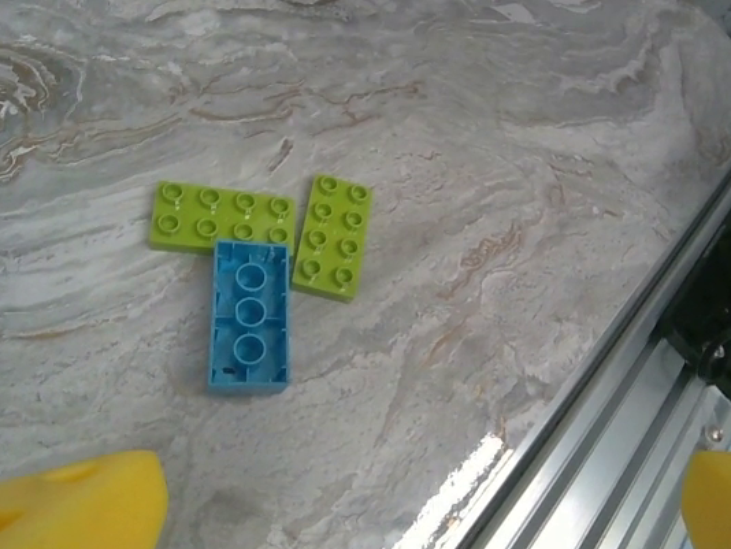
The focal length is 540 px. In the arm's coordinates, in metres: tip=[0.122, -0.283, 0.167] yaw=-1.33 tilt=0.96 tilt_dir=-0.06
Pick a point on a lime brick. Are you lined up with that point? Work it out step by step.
Lime brick: at (193, 216)
Going straight down, the gripper lands at: (283, 515)
Error right in the image ≈ -0.056 m
Error up in the image ≈ 0.124 m
Image right, in the arm's axes = (cos(yaw), sin(yaw)) = (cos(-1.33), sin(-1.33)) = (0.238, -0.971)
Image up, in the arm's axes = (-sin(yaw), cos(yaw)) = (0.971, 0.238)
Move = error right × image right + error up × image up = -0.056 × (0.238, -0.971) + 0.124 × (0.971, 0.238) = (0.107, 0.084) m
New position = tip + move = (0.122, -0.283) + (0.107, 0.084) = (0.229, -0.199) m
Length of the move = √(0.107² + 0.084²) = 0.136 m
Lined up (within 0.02 m)? 0.136 ≥ 0.02, so no
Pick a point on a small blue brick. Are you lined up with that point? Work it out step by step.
Small blue brick: at (251, 271)
Going straight down, the gripper lands at: (283, 515)
Error right in the image ≈ -0.028 m
Error up in the image ≈ 0.097 m
Image right, in the arm's axes = (cos(yaw), sin(yaw)) = (cos(-1.33), sin(-1.33)) = (0.238, -0.971)
Image up, in the arm's axes = (-sin(yaw), cos(yaw)) = (0.971, 0.238)
Move = error right × image right + error up × image up = -0.028 × (0.238, -0.971) + 0.097 × (0.971, 0.238) = (0.088, 0.050) m
New position = tip + move = (0.122, -0.283) + (0.088, 0.050) = (0.210, -0.233) m
Length of the move = √(0.088² + 0.050²) = 0.101 m
Lined up (within 0.02 m)? 0.101 ≥ 0.02, so no
